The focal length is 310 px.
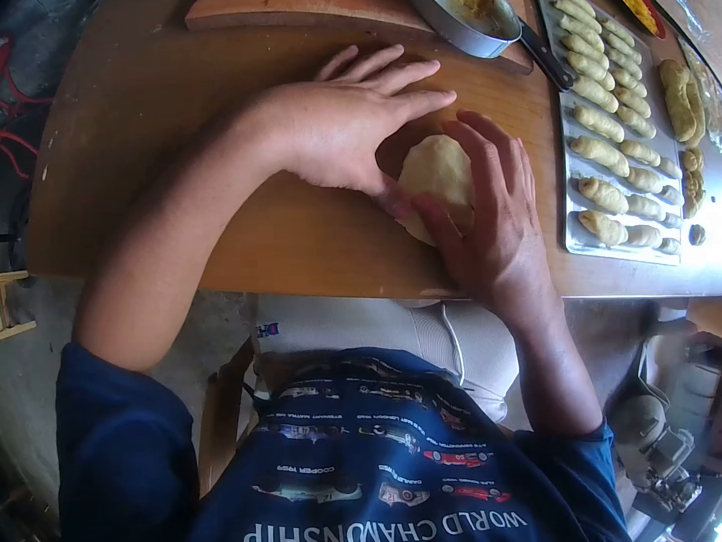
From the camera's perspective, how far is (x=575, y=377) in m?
0.241

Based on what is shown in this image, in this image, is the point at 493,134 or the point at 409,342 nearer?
the point at 493,134

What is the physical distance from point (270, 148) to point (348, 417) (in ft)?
0.697

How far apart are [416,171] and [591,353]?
5.249 ft

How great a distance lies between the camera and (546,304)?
8.31 inches

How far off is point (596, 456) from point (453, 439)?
0.173 metres

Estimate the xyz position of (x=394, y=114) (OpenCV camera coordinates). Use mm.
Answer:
(21, -109, 196)

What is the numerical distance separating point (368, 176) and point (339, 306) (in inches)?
12.21

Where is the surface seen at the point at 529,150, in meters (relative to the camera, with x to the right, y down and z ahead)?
(0.172, -0.128, 0.270)

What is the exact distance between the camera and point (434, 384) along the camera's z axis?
1.074 feet

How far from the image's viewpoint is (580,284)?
0.292 meters

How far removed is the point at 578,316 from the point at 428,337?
45.81 inches

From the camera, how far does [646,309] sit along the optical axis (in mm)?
1280

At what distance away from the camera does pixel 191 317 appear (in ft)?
3.407

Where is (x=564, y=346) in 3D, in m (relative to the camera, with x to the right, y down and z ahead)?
(0.178, 0.067, 0.223)

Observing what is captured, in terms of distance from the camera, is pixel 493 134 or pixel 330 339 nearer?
pixel 493 134

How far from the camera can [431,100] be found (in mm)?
219

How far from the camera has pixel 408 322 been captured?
48.9 centimetres

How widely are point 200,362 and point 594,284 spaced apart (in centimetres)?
122.6

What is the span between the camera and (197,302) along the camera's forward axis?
41.09 inches
